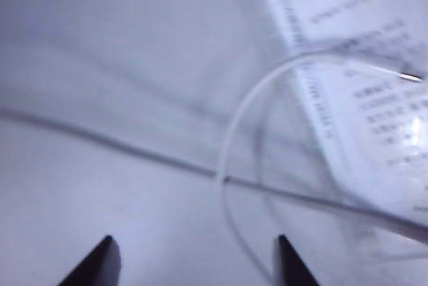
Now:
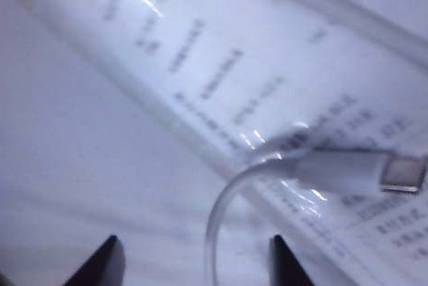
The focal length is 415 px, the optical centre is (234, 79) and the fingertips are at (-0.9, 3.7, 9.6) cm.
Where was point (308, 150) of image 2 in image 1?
[354, 52]
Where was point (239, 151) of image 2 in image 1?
[300, 43]
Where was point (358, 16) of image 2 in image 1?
out of view
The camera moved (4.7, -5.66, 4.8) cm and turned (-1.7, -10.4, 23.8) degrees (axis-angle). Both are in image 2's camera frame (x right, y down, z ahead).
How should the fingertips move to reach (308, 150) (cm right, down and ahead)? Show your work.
Same point in image 1: (354, 52)
Lens distortion: small
With the camera's turn undone = (354, 52) rotated by (1.7, 10.4, -23.8) degrees = (414, -28)
Shift in y = -28 - 150 = -178 px
Pixels from centre = -28 - 79 = -107 px
Depth = (focal length * move down - pixels from centre * move ahead) / shift = (415 * (-5.66) - (-107) * 4.8) / (-178) = (-2348.9 - (-513.6)) / (-178) = -1835.3 / (-178) = 10.3 cm
Right of the camera = (x - centre x) * depth / focal length = (308 - 234) * 10.3 / 415 = 1.8 cm
Down from the camera = (y - centre y) * depth / focal length = (150 - 79) * 10.3 / 415 = 1.8 cm
From the fingertips = (right, down, depth) - fingertips = (1.8, 1.8, 10.3) - (-0.9, 3.7, 9.6) = (2.7, -1.9, 0.7) cm
Between the fingers? no
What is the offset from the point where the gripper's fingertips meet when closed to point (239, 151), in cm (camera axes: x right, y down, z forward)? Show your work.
Same point in image 1: (300, 43)
Lens distortion: small
With the camera's turn undone = (300, 43) rotated by (1.7, 10.4, -23.8) degrees = (354, -12)
Shift in y = -12 - 151 = -163 px
Pixels from centre = -12 - 79 = -91 px
Depth = (focal length * move down - pixels from centre * move ahead) / shift = (415 * (-5.66) - (-91) * 4.8) / (-163) = (-2348.9 - (-436.8)) / (-163) = -1912.1 / (-163) = 11.7 cm
Right of the camera = (x - centre x) * depth / focal length = (239 - 234) * 11.7 / 415 = 0.1 cm
Down from the camera = (y - centre y) * depth / focal length = (151 - 79) * 11.7 / 415 = 2.0 cm
From the fingertips = (right, down, depth) - fingertips = (0.1, 2.0, 11.7) - (-0.9, 3.7, 9.6) = (1.0, -1.7, 2.1) cm
Between the fingers? no
